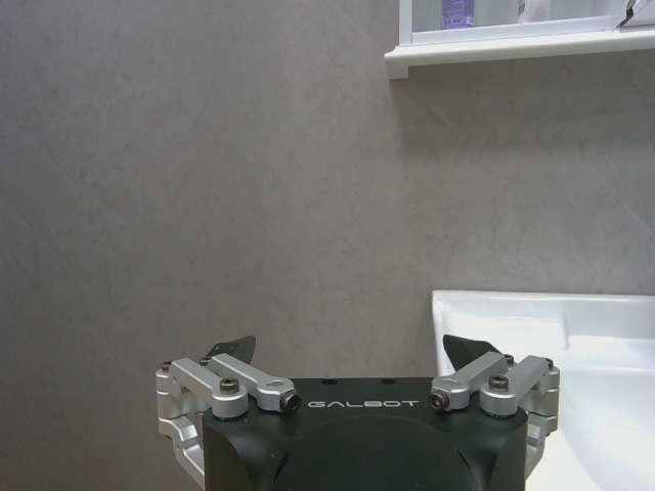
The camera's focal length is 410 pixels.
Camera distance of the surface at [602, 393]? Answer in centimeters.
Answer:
17.2 centimeters
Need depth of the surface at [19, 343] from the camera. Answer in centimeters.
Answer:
29.3 centimeters
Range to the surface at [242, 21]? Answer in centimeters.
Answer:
22.0 centimeters
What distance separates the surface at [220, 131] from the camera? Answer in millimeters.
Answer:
234 millimeters
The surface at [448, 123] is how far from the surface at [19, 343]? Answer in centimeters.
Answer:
33.2 centimeters
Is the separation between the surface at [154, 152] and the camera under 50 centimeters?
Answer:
yes
